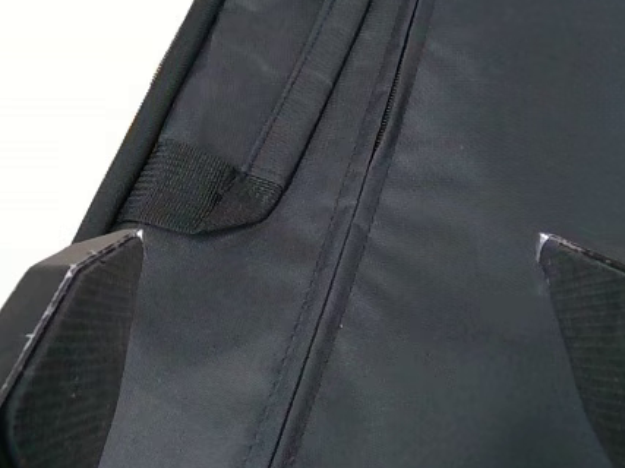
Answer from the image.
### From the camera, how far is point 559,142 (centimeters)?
Maybe 22.0 centimeters.

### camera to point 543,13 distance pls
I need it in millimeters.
Around 244 millimeters.

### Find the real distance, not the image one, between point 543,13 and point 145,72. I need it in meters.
It comes to 0.173 meters.

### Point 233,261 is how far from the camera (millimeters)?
Around 202 millimeters.

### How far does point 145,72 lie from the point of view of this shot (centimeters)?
23.7 centimeters, roughly.

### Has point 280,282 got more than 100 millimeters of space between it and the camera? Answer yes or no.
Yes.

